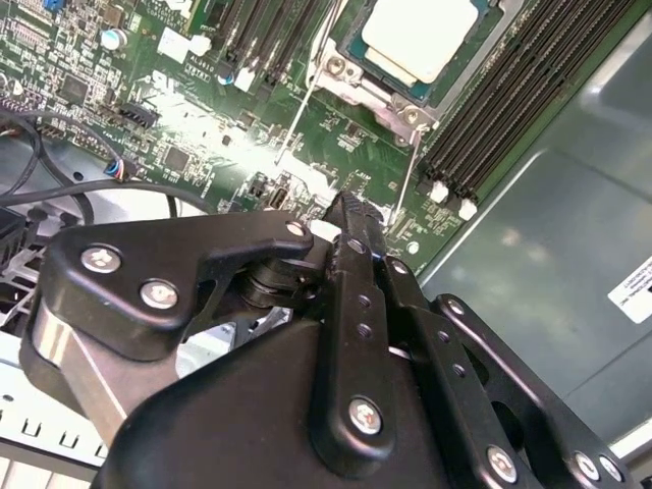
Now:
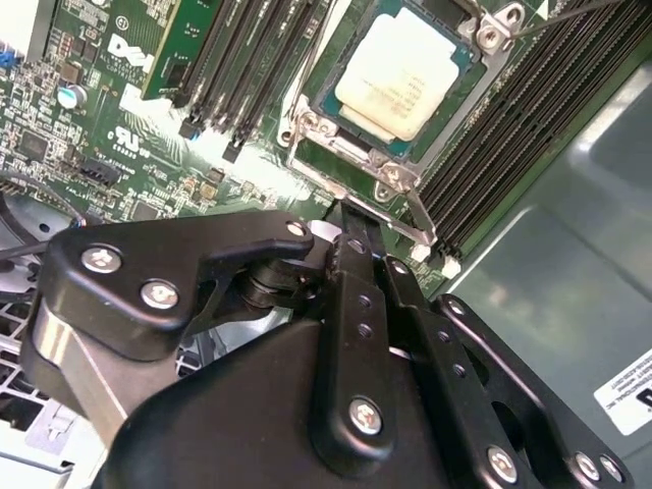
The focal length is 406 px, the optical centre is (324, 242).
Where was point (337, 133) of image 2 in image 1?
[362, 77]
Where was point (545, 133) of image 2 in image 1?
[557, 77]
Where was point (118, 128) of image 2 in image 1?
[155, 72]
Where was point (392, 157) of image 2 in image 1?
[413, 100]
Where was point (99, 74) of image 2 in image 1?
[139, 18]
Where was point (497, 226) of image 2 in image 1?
[510, 172]
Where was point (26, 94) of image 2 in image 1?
[70, 37]
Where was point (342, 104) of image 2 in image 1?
[368, 46]
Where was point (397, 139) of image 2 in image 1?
[419, 81]
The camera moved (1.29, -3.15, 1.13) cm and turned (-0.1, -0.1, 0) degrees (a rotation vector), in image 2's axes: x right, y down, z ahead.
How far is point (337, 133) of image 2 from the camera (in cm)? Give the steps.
Match in image 1: (362, 77)
Lens distortion: small
Without the rotation = (362, 77) rotated by (0.1, 0.1, 0) degrees = (363, 76)
Shift in y = 76 - 133 = -57 px
Pixels from centre = 76 - 242 = -166 px
Depth = (focal length * move down - pixels from centre * move ahead) / shift = (406 * (-3.15) - (-166) * 1.13) / (-57) = (-1278.9 - (-187.58)) / (-57) = -1091.32 / (-57) = 19.1 cm
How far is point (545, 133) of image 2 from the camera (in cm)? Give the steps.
Match in image 1: (557, 77)
Lens distortion: small
Without the rotation = (557, 77) rotated by (0.1, 0.1, 0) degrees = (558, 76)
Shift in y = 76 - 133 = -57 px
Pixels from centre = 76 - 242 = -166 px
Depth = (focal length * move down - pixels from centre * move ahead) / shift = (406 * (-3.15) - (-166) * 1.13) / (-57) = (-1278.9 - (-187.58)) / (-57) = -1091.32 / (-57) = 19.1 cm
